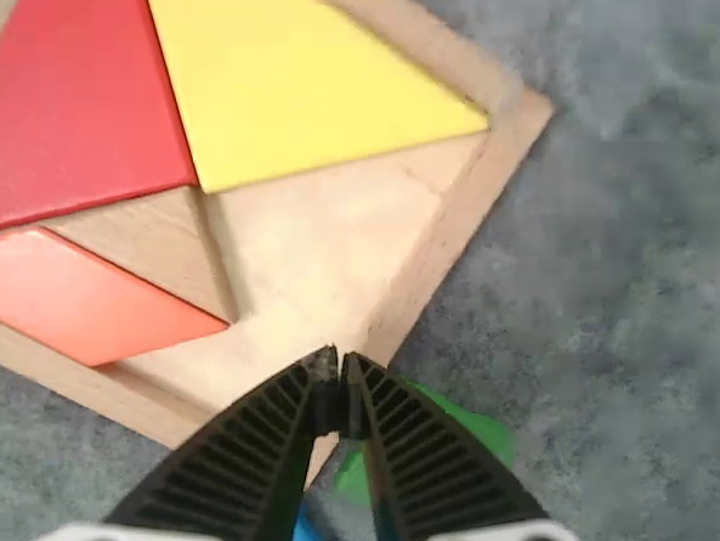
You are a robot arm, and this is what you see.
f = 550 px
real distance the red triangle at x=71, y=107 to the yellow triangle at x=296, y=95: 5.0 cm
real distance the orange parallelogram at x=83, y=302 to the tray at x=465, y=192: 9.6 cm
real distance the spot at pixel x=180, y=478 to the spot at pixel x=20, y=319: 7.4 cm
real distance the spot at pixel x=292, y=490 to the spot at pixel x=271, y=297: 5.7 cm
real distance the spot at pixel x=11, y=43 to the spot at pixel x=640, y=11: 14.6 cm
